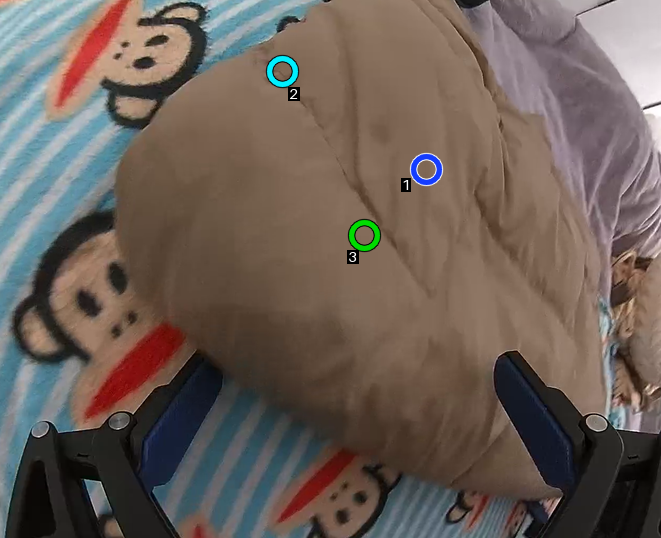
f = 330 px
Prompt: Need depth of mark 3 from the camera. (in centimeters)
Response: Roughly 9.4 cm.

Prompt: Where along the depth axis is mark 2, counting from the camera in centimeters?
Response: Roughly 8.2 cm.

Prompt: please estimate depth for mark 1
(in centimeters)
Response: Roughly 10.9 cm.

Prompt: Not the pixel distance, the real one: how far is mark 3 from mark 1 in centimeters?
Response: Roughly 3.9 cm.

